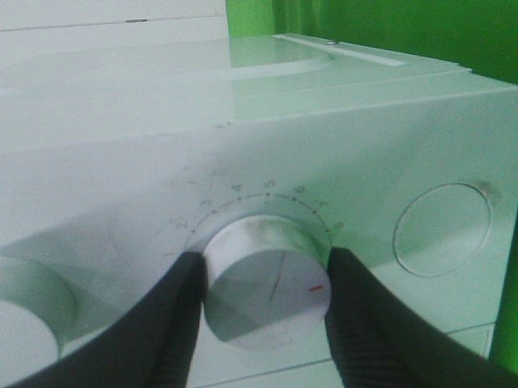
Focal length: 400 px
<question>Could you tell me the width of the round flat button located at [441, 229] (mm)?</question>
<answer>35 millimeters</answer>
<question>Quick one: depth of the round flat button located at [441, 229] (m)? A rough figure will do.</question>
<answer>0.13 meters</answer>
